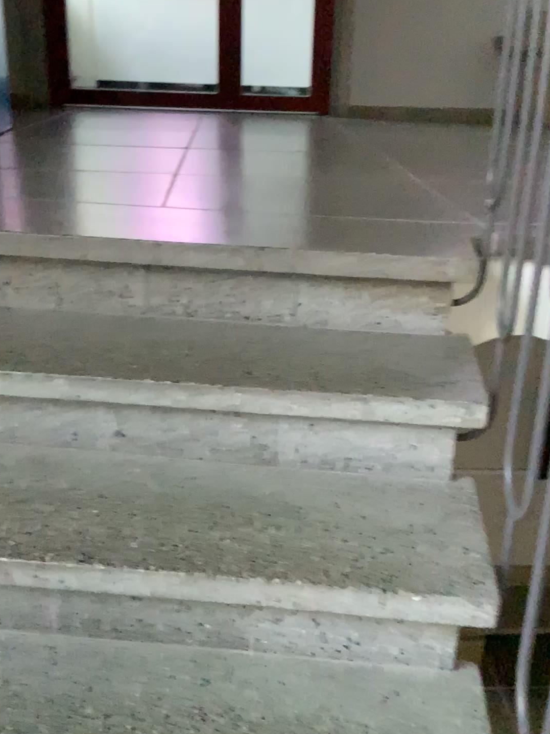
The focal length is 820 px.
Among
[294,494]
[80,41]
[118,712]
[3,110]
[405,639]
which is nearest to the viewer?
[118,712]

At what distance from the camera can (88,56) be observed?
4917mm

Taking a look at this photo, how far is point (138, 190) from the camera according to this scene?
7.24 ft

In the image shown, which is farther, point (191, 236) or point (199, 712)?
point (191, 236)

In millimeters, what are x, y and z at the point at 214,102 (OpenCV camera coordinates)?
(-365, -1595, 4991)

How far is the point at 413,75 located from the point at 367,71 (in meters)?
0.27

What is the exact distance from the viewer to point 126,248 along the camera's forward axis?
162 centimetres

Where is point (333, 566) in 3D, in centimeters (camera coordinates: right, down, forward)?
(8, 29, 117)

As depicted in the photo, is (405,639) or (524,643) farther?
(405,639)

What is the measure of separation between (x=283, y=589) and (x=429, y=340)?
2.07ft

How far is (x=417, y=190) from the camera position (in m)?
2.30

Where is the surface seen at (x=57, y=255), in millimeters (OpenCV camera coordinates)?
(-439, -224, 1664)

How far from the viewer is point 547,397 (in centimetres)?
105

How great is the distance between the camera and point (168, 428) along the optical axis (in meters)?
1.44

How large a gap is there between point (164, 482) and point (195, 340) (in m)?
0.32

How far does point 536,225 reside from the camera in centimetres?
112

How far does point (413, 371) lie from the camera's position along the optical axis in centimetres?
146

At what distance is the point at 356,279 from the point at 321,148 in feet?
6.12

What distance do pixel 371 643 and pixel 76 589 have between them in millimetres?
443

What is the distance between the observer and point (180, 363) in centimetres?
150

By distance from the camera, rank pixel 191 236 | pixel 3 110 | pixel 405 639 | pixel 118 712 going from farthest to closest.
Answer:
1. pixel 3 110
2. pixel 191 236
3. pixel 405 639
4. pixel 118 712

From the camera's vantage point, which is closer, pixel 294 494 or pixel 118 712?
pixel 118 712

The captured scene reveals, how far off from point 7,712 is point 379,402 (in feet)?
2.38
